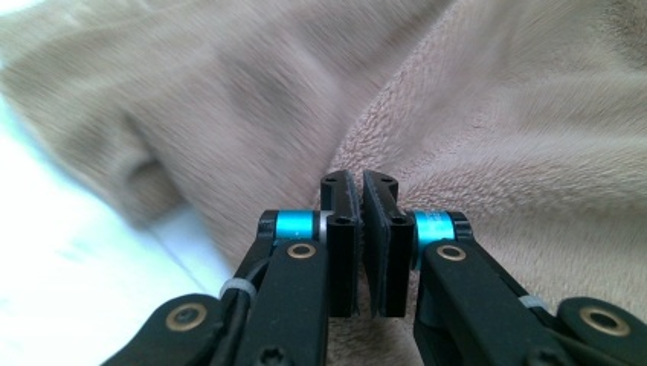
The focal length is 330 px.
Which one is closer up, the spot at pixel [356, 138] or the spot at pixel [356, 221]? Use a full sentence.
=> Measured from the camera, the closer of the spot at pixel [356, 138] and the spot at pixel [356, 221] is the spot at pixel [356, 221].
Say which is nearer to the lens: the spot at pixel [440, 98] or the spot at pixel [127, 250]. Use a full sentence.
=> Out of the spot at pixel [440, 98] and the spot at pixel [127, 250], closest to the camera is the spot at pixel [127, 250].
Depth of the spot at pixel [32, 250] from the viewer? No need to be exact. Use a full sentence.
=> The spot at pixel [32, 250] lies at roughly 152 mm from the camera.
